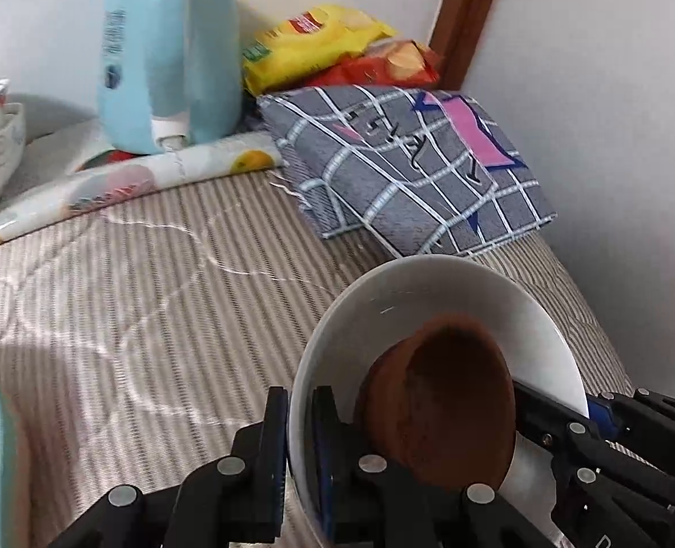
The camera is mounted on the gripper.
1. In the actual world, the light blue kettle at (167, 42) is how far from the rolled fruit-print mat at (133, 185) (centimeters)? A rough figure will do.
Around 12 centimeters.
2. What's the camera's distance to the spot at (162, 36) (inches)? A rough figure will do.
Around 6 inches.
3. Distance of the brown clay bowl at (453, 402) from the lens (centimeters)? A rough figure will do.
Around 13 centimeters.
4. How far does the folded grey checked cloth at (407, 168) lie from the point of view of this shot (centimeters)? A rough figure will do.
Around 28 centimeters.
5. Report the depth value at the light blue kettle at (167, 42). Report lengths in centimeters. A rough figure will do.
Around 17 centimeters.
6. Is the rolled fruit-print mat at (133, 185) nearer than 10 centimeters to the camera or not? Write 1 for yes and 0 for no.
0
